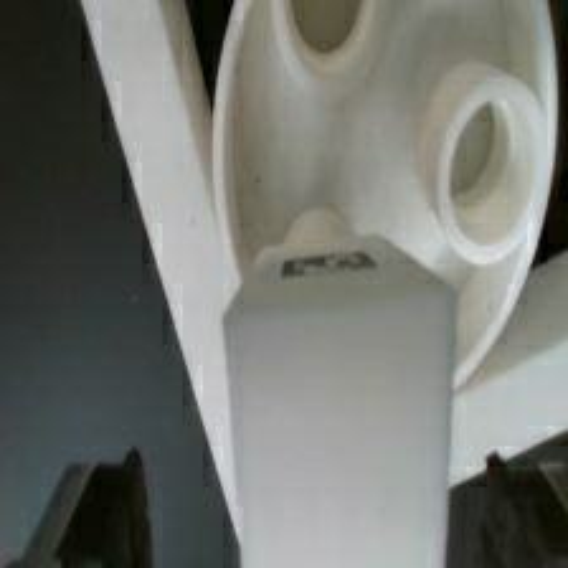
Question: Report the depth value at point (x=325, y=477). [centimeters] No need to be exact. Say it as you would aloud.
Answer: Seven centimetres.

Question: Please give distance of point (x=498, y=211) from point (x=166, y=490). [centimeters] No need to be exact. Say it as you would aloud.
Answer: Fifteen centimetres.

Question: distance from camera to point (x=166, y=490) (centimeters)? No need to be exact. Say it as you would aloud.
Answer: Eighteen centimetres.

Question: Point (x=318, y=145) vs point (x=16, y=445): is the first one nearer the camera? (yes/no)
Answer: Yes.

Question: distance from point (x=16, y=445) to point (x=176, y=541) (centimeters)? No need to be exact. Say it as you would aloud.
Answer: Seven centimetres.

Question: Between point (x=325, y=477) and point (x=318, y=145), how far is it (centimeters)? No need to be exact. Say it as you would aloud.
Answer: Nine centimetres.

